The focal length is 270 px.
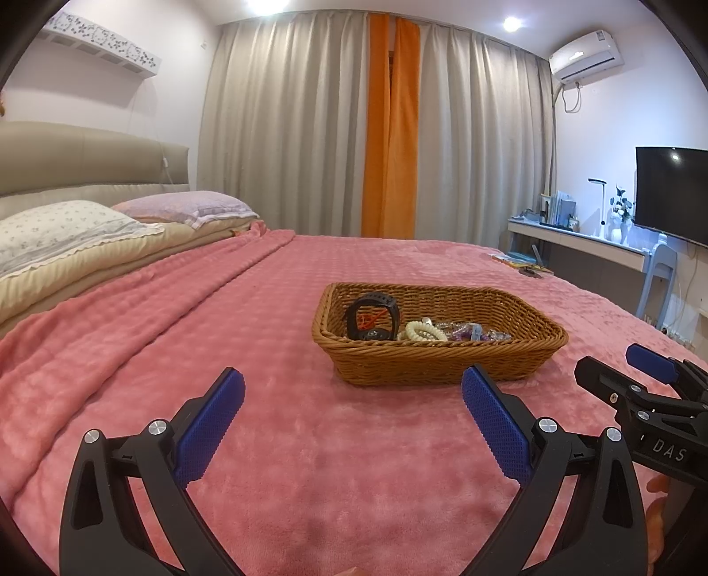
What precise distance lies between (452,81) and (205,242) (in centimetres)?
227.6

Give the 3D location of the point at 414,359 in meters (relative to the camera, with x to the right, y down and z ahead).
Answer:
(0.052, 0.057, 0.226)

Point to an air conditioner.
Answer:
[584, 56]

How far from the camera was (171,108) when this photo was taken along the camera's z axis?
1.26m

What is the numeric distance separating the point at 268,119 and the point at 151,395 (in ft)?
7.13

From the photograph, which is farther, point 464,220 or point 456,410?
point 464,220

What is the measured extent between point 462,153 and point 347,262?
1.72 m

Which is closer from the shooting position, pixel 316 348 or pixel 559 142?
pixel 316 348

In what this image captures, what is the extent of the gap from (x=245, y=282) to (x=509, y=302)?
52.6cm

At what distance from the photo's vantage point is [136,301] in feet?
1.25

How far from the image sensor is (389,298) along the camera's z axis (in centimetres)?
30.1

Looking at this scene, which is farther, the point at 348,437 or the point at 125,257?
the point at 125,257

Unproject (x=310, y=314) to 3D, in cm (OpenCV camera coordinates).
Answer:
(-6.9, 3.5, 43.2)

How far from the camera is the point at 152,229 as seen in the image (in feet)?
1.84

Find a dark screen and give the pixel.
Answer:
(673, 191)

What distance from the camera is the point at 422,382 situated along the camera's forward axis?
26.3 centimetres

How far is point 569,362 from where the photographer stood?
287 mm

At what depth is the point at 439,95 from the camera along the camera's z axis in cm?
171.5

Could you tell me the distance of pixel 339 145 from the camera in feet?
5.97

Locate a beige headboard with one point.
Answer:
[89, 155]

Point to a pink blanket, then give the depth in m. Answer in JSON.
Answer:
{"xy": [275, 337], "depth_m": 0.353}
